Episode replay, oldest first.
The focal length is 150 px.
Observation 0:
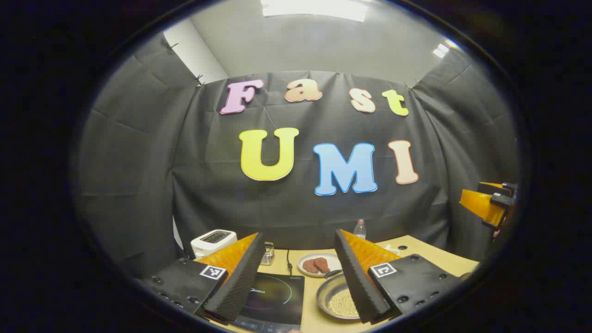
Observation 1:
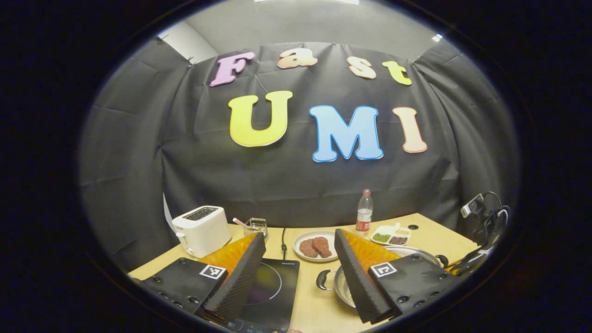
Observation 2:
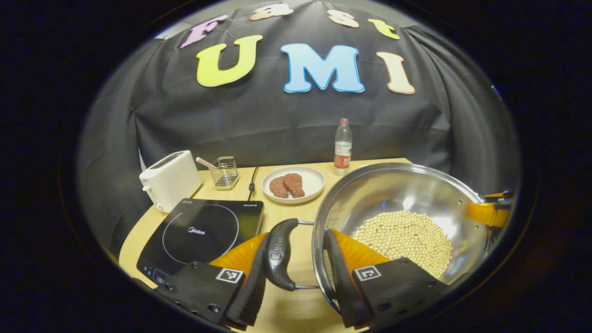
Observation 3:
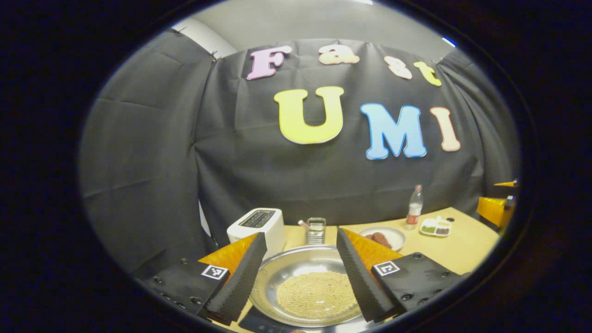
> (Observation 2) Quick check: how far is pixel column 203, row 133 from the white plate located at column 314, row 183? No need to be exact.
about 55 cm
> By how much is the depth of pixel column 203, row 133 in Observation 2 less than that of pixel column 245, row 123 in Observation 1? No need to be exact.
10 cm
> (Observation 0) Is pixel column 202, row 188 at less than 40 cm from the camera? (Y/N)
N
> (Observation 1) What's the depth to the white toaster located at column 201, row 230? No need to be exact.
about 38 cm
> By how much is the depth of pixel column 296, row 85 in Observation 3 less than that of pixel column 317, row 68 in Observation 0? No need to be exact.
127 cm
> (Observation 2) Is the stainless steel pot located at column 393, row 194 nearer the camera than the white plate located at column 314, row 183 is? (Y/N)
Y
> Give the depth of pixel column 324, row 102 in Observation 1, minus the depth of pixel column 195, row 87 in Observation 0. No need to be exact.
-31 cm
